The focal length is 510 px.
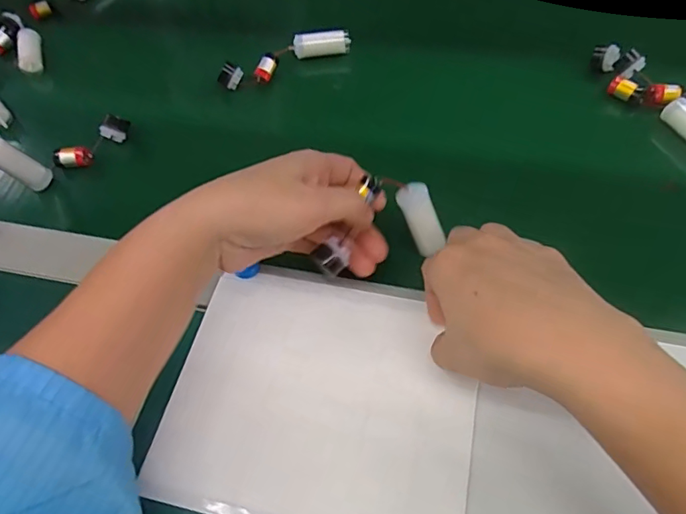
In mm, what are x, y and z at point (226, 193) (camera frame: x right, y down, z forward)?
(-61, -33, 267)

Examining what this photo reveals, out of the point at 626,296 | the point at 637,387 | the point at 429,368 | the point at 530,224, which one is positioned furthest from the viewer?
the point at 530,224

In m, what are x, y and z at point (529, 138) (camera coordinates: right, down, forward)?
(0.199, -0.127, 0.544)

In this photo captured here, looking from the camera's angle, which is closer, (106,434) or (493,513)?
(106,434)

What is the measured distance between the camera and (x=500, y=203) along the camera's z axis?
55.8 centimetres

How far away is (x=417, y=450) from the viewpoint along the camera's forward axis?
0.940 feet

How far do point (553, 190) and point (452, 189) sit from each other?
0.10m

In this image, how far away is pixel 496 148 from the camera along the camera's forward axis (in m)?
0.56

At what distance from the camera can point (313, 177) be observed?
297 millimetres

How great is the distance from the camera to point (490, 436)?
11.36 inches

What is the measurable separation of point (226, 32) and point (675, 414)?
2.753 feet

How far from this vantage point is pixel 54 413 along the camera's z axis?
0.22 meters

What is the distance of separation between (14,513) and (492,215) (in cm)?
48.6

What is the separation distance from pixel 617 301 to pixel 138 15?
738 mm

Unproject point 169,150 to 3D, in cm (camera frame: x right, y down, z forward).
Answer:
(-15.9, -9.7, 46.8)

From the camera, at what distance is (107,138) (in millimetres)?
438

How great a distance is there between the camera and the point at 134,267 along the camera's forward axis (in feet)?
0.81

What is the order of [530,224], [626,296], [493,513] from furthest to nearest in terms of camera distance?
[530,224] → [626,296] → [493,513]

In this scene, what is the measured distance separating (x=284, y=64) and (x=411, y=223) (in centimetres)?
24.0

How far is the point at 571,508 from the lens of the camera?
26.6 cm

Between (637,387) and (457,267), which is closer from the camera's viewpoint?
(637,387)

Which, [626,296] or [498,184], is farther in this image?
[498,184]

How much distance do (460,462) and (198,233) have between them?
0.616 ft
